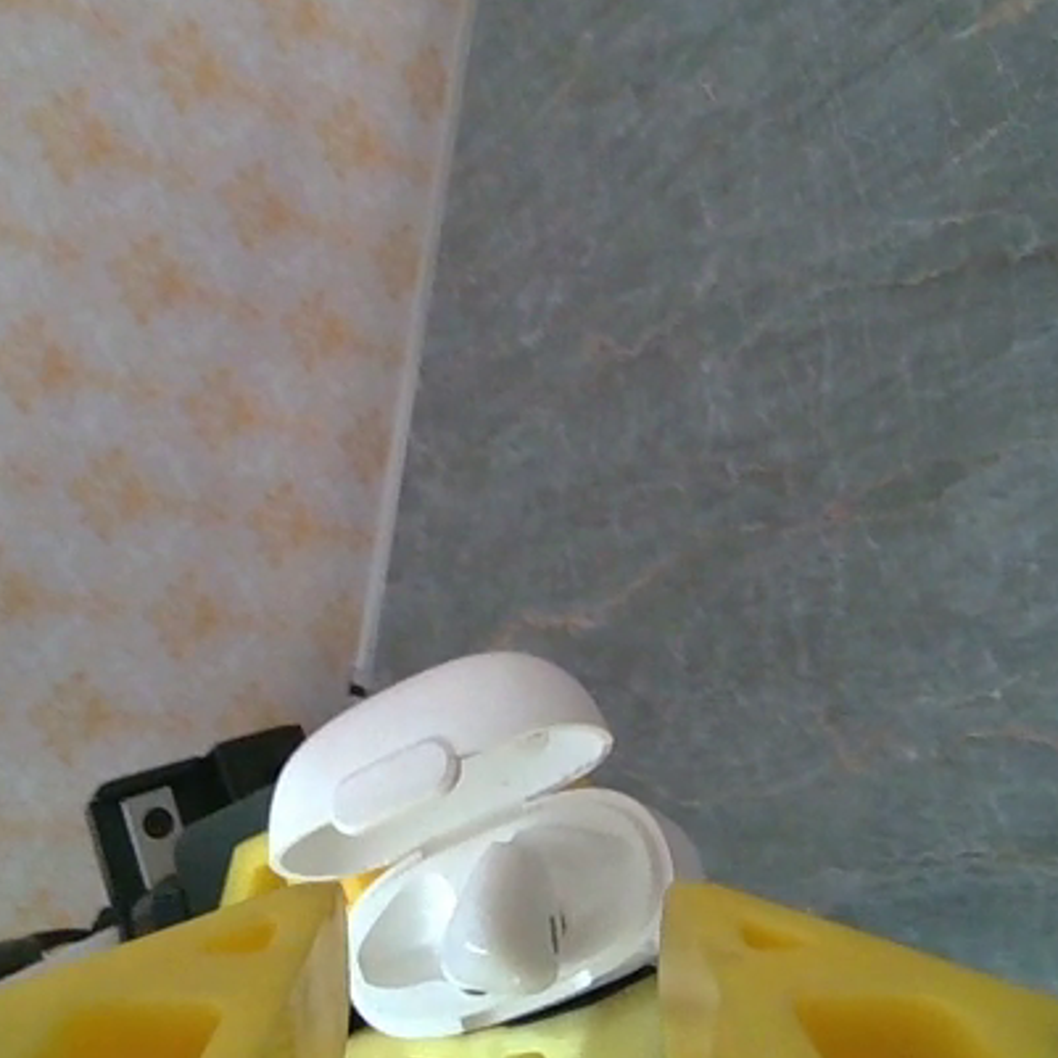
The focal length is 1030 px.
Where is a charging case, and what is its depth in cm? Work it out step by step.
Location: (518, 895)
Opposite edges: (387, 693), (566, 998)
Span in pixels = sqrt((566 - 387)^2 + (998 - 693)^2) = 354 px
Actual span: about 4.1 cm
Depth = focal length * actual span / span in pixels = 1030 * 4.1 / 354 = 11.9 cm
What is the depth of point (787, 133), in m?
0.479
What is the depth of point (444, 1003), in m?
0.124
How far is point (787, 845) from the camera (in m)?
0.427
